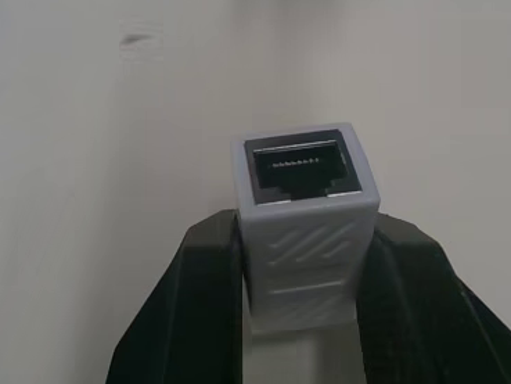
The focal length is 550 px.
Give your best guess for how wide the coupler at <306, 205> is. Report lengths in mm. Around 20 mm
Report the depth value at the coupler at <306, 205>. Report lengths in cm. Around 8.0 cm
